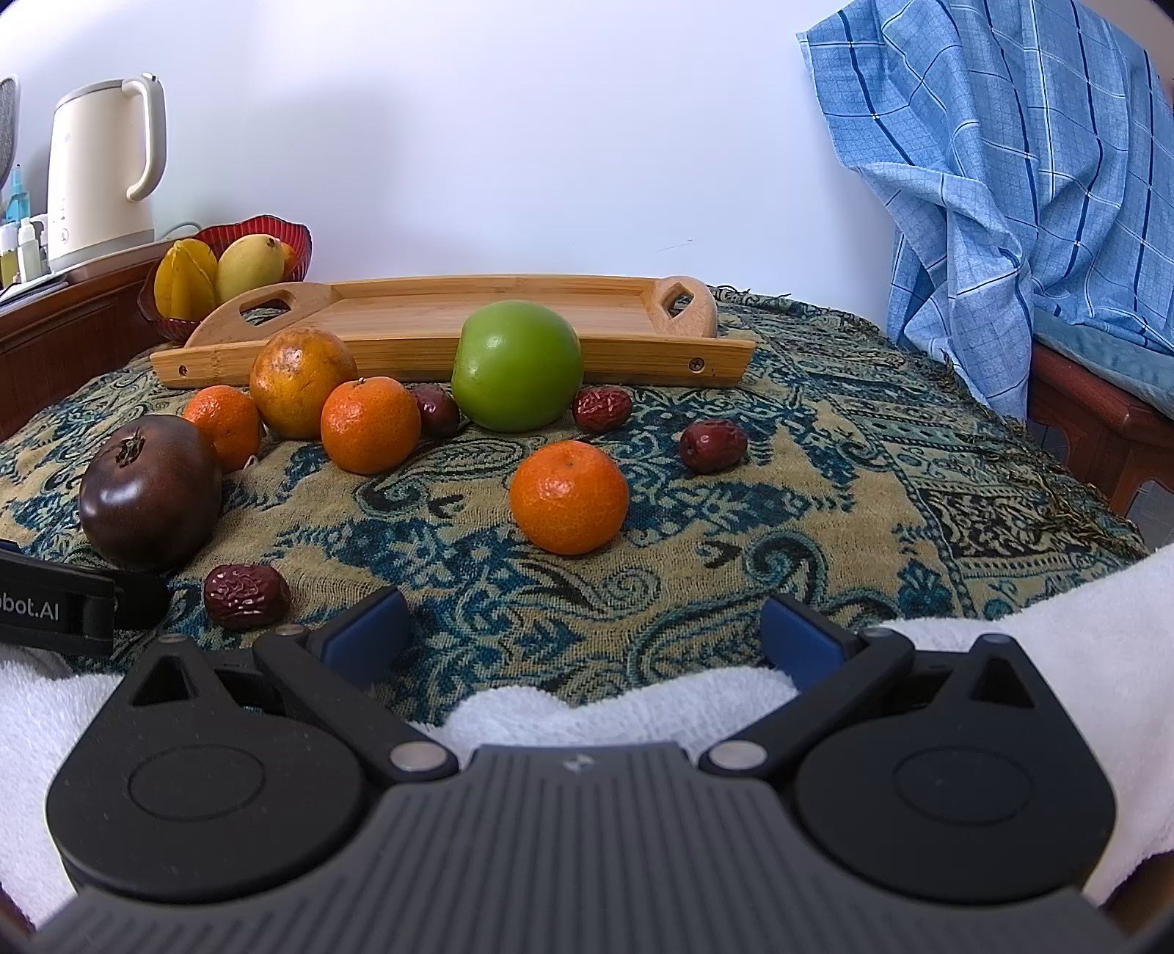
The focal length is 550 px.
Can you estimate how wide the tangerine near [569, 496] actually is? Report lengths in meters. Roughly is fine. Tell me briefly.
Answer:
0.03 meters
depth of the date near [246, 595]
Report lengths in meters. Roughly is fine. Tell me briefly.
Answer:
About 0.13 meters.
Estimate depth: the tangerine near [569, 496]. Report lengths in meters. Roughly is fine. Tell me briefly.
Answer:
I'd say 0.16 meters.
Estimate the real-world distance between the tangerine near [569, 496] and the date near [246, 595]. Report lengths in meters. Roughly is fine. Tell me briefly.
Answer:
About 0.10 meters apart.
